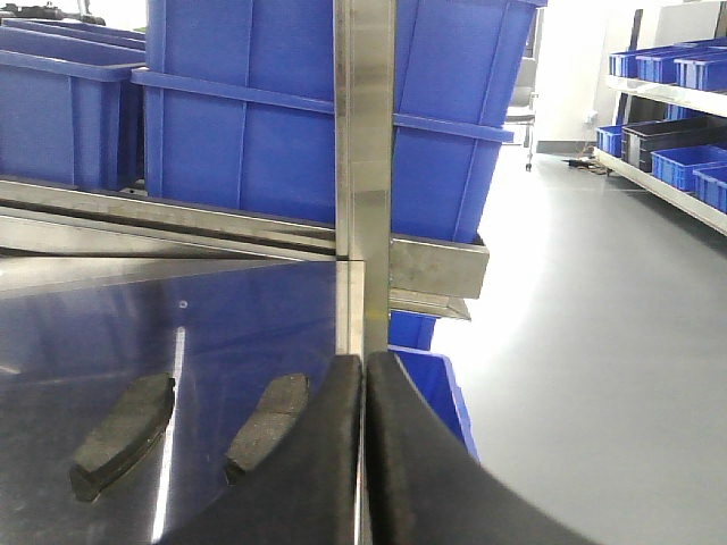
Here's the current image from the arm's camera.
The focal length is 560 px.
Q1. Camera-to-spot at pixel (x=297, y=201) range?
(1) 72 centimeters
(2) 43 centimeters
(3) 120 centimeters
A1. (1) 72 centimeters

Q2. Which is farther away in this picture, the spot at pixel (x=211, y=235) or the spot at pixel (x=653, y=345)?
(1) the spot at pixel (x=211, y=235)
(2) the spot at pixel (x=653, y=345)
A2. (2) the spot at pixel (x=653, y=345)

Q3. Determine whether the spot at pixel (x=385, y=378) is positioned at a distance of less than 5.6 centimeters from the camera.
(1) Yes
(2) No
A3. (2) No

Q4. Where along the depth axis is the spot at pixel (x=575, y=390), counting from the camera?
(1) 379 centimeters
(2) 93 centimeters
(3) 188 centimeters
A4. (3) 188 centimeters

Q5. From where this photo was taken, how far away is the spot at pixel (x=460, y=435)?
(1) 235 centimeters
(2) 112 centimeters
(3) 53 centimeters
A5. (2) 112 centimeters

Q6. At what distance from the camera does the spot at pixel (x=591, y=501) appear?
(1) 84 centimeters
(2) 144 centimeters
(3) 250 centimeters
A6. (2) 144 centimeters

